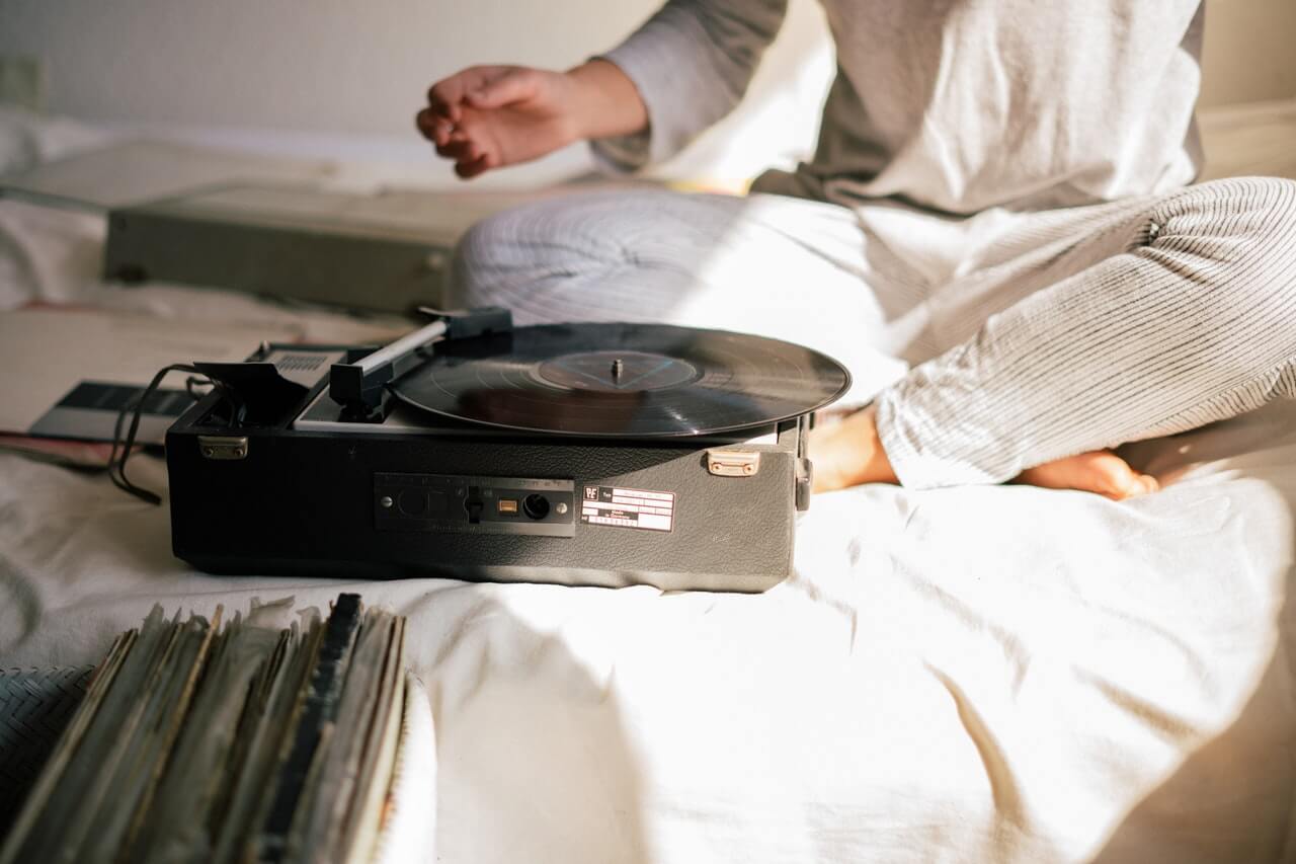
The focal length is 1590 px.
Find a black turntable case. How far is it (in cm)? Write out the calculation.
Pixel: (352, 535)
Edge pixels: (171, 498), (794, 514)
Size in the image = √((794 - 171)² + (514 - 498)²) = 623 px
Real size ≈ 37.2 cm
Depth = focal length · real size / size in the image = 1590 · 37.2 / 623 = 94.9 cm
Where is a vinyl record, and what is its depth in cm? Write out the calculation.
Pixel: (621, 382)
Edge pixels: (396, 382), (846, 382)
Size in the image = 846 - 396 = 450 px
Real size ≈ 28.1 cm
Depth = focal length · real size / size in the image = 1590 · 28.1 / 450 = 99.3 cm
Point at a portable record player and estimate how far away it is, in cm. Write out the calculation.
Pixel: (503, 454)
Edge pixels: (171, 465), (804, 444)
Size in the image = √((804 - 171)² + (465 - 444)²) = 633 px
Real size ≈ 37.9 cm
Depth = focal length · real size / size in the image = 1590 · 37.9 / 633 = 95.2 cm
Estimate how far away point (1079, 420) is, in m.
1.056
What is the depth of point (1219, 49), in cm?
145.9
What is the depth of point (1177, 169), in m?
1.291
